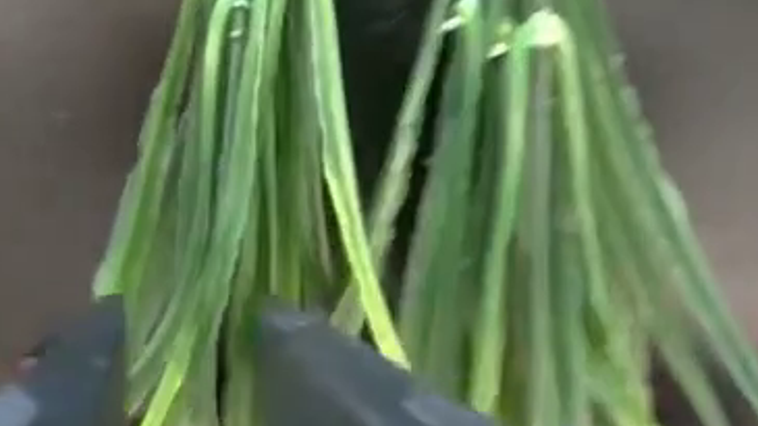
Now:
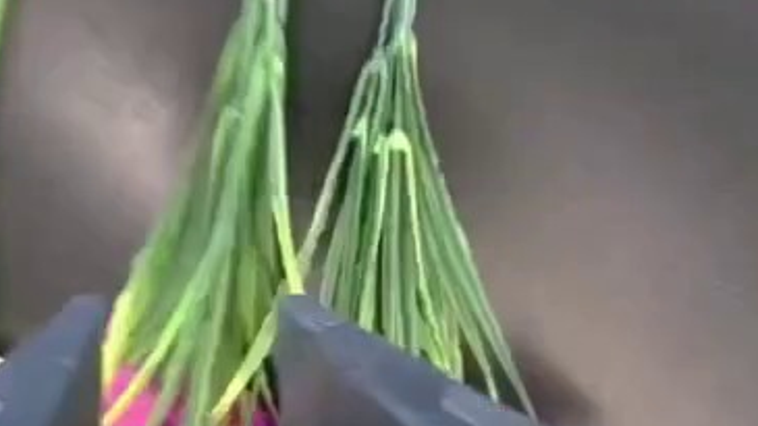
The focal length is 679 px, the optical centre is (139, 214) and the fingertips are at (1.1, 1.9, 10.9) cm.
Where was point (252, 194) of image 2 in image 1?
[280, 152]
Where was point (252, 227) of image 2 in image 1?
[284, 209]
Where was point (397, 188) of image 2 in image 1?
[545, 116]
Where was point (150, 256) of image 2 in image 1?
[121, 260]
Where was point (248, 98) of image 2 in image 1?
out of view
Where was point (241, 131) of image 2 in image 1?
[253, 34]
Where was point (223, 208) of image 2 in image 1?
[230, 174]
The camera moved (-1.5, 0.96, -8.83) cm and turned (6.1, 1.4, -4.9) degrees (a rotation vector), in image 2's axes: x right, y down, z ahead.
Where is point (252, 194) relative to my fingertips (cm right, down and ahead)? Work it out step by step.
Same point in image 1: (280, 152)
Lens distortion: small
Without the rotation = (280, 152) rotated by (-6.1, -1.4, 4.9) degrees = (264, 236)
Shift in y = 236 − 194 = 42 px
Pixels from centre = 236 − 214 = 22 px
Depth = (focal length × move down − pixels from centre × move ahead) / shift = (679 × 0.96 − 22 × (-8.83)) / 42 = (651.84 − (-194.26)) / 42 = 846.1 / 42 = 20.1 cm
Right of the camera = (x − centre x) × depth / focal length = (252 − 139) × 20.1 / 679 = 3.3 cm
Down from the camera = (y − centre y) × depth / focal length = (194 − 214) × 20.1 / 679 = -0.6 cm
Offset = (right, down, depth) − fingertips = (3.3, -0.6, 20.1) − (1.1, 1.9, 10.9) = (2.2, -2.5, 9.2) cm
If I closed now, would that point be between the fingertips? no
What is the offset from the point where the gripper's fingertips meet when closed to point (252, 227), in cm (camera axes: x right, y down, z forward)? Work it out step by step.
Same point in image 1: (284, 209)
Lens distortion: small
Without the rotation = (284, 209) rotated by (-6.1, -1.4, 4.9) degrees = (264, 293)
Shift in y = 293 − 227 = 66 px
Pixels from centre = 293 − 214 = 79 px
Depth = (focal length × move down − pixels from centre × move ahead) / shift = (679 × 0.96 − 79 × (-8.83)) / 66 = (651.84 − (-697.57)) / 66 = 1349.41 / 66 = 20.4 cm
Right of the camera = (x − centre x) × depth / focal length = (252 − 139) × 20.4 / 679 = 3.4 cm
Down from the camera = (y − centre y) × depth / focal length = (227 − 214) × 20.4 / 679 = 0.4 cm
Offset = (right, down, depth) − fingertips = (3.4, 0.4, 20.4) − (1.1, 1.9, 10.9) = (2.3, -1.5, 9.5) cm
If I closed now, would that point be between the fingertips? no
